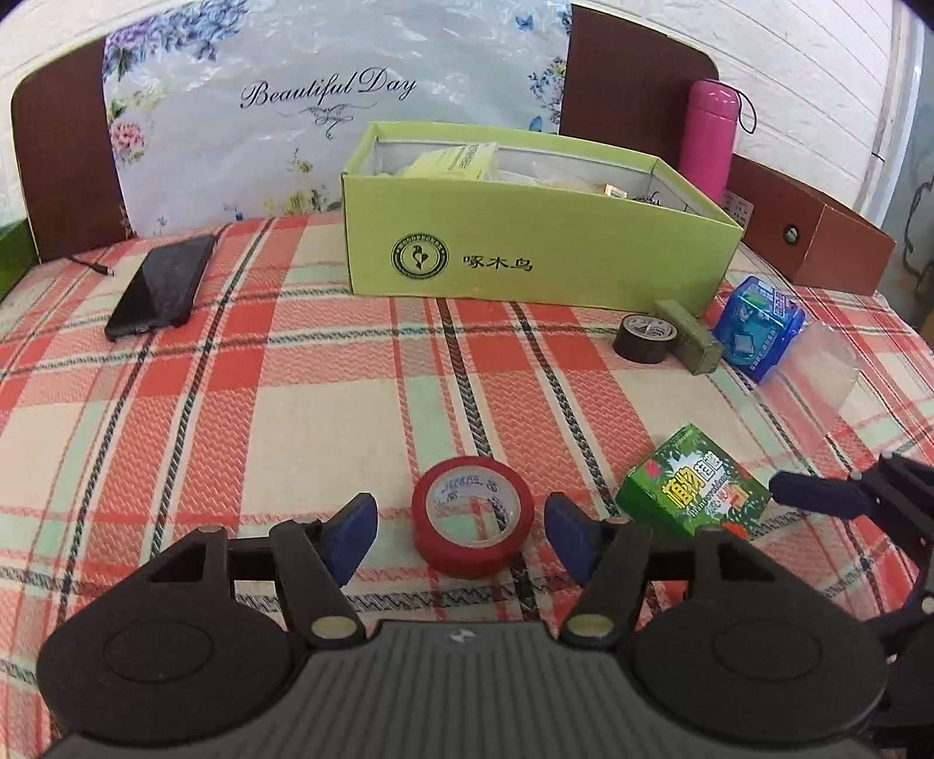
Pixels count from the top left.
Question: Which way, left or right in the image, would the phone be shoved if the red tape roll were pushed straight into it?
Answer: left

Question: Would pushing the phone to the right, as seen from the camera, move it toward the red tape roll?
Answer: yes

Question: If someone subtracted the length of the red tape roll from the length of the green box at (429, 238) and got a negative number, did they make an error?
Answer: yes

Question: A laser rangefinder at the camera fires one pulse that strikes both the red tape roll and the phone. Does the reflection off the red tape roll come back earlier?
Answer: yes

Question: Suppose the image is rotated 180 degrees. Which of the red tape roll or the phone would end up nearer the top edge?
Answer: the red tape roll

